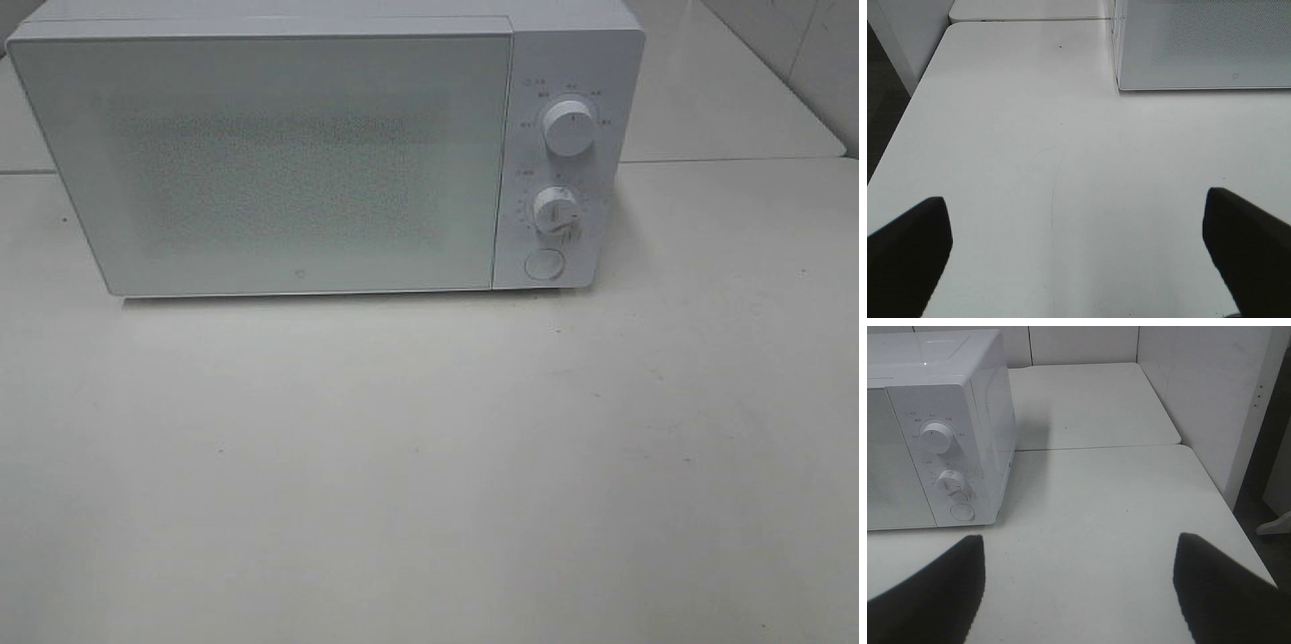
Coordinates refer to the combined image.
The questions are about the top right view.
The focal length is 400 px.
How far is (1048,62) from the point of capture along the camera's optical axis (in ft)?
1.996

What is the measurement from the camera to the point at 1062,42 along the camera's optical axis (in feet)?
2.121

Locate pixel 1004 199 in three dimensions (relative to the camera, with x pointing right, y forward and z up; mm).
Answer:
(-82, 422, -40)

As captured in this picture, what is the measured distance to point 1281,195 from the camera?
1.373ft

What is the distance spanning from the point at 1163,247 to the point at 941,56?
1.482 ft

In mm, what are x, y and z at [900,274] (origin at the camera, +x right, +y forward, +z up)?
(-36, 80, -22)

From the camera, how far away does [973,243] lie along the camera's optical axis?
38.5cm

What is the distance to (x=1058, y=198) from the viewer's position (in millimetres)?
423

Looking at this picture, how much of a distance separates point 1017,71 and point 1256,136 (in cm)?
33.8

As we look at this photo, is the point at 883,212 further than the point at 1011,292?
Yes

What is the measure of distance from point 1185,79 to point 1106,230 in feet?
0.765

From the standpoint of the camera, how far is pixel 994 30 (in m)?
0.675

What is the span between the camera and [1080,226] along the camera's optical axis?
0.398m

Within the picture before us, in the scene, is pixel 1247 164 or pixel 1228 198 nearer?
pixel 1228 198

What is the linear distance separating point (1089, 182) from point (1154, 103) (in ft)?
0.509

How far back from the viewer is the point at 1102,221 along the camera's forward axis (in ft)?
1.318

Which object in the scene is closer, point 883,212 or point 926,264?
point 926,264
